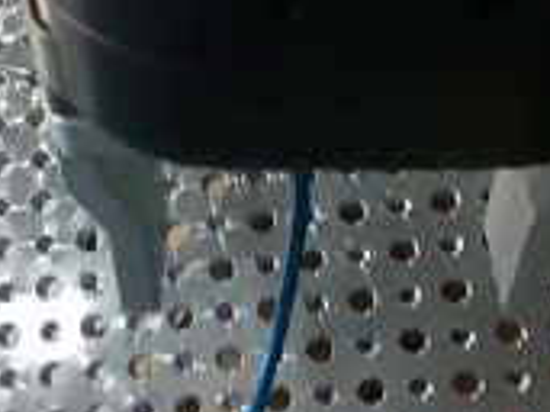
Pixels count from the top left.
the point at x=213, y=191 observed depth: 313mm
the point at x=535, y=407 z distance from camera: 284mm
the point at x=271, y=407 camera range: 295mm
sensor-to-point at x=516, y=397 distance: 286mm
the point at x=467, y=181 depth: 301mm
